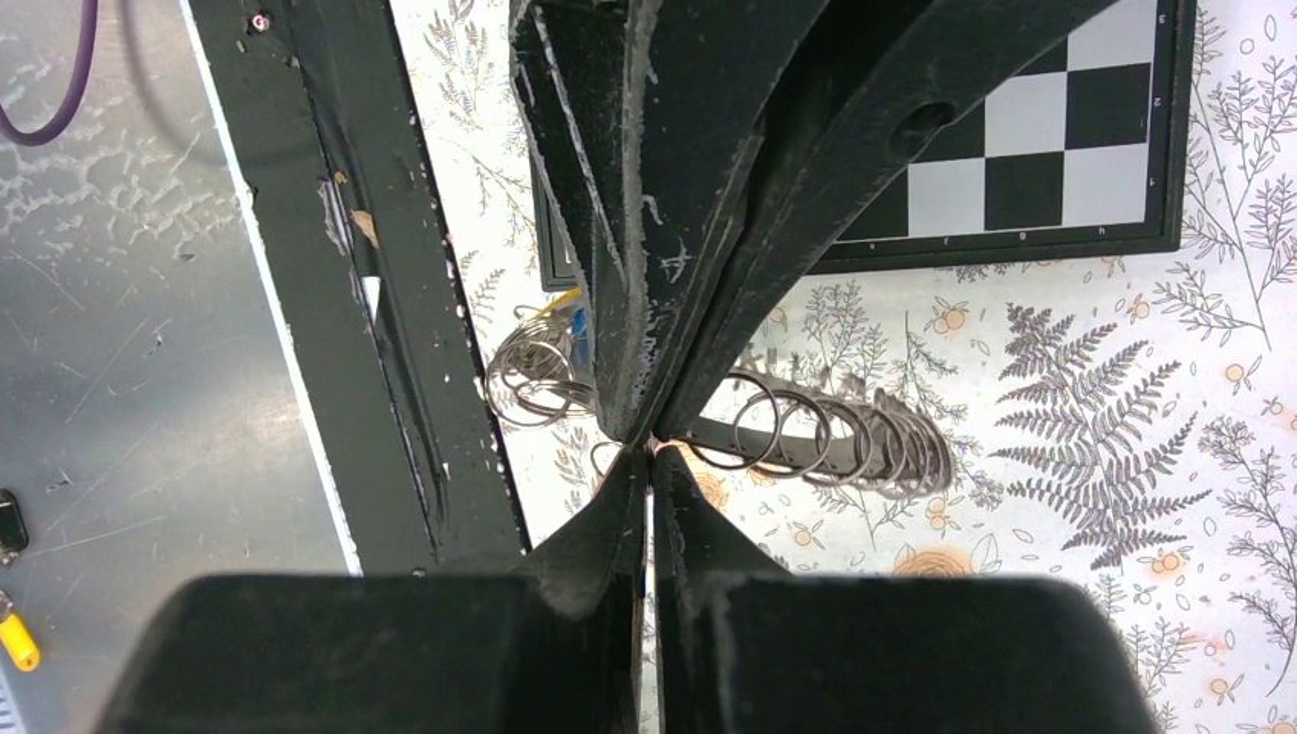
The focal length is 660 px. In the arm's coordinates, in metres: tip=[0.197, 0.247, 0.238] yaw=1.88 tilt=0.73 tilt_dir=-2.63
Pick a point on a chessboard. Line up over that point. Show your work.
Chessboard: pixel (1046, 176)
Where the gripper would land: (728, 340)
Offset right in the picture ≈ 0.153 m
Offset up in the picture ≈ 0.082 m
Picture right, in the arm's axes = (cos(yaw), sin(yaw)) = (cos(1.88), sin(1.88)) = (-0.304, 0.953)
Picture up, in the arm's axes = (-sin(yaw), cos(yaw)) = (-0.953, -0.304)
Move = offset right × picture right + offset up × picture up = 0.153 × (-0.304, 0.953) + 0.082 × (-0.953, -0.304) = (-0.125, 0.121) m
Target = tip + move = (0.197, 0.247) + (-0.125, 0.121) = (0.072, 0.368) m
Length of the move = √((-0.125)² + 0.121²) = 0.174 m
Lined up before the move (within 0.02 m)? 0.174 ≥ 0.02, so no
